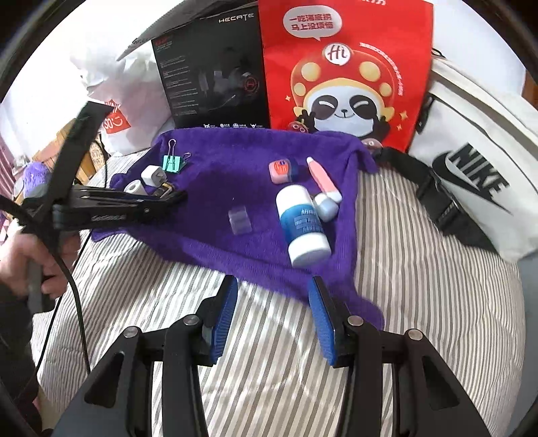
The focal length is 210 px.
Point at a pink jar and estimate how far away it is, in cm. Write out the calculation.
Position in the image: (281, 170)
Edges: (269, 173), (297, 168)
Apparent size = √((297 - 269)² + (173 - 168)²) = 28 px
Actual size ≈ 3.5 cm
Distance from the camera = focal length × actual size / apparent size = 210 × 3.5 / 28 = 26.2 cm
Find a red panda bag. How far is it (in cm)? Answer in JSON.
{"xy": [346, 74], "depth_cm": 20.4}
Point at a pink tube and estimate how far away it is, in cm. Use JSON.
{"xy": [324, 182], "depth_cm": 23.7}
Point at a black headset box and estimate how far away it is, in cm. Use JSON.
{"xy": [215, 74], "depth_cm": 26.0}
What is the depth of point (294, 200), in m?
0.192
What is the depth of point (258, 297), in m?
0.180
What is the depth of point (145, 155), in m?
0.289
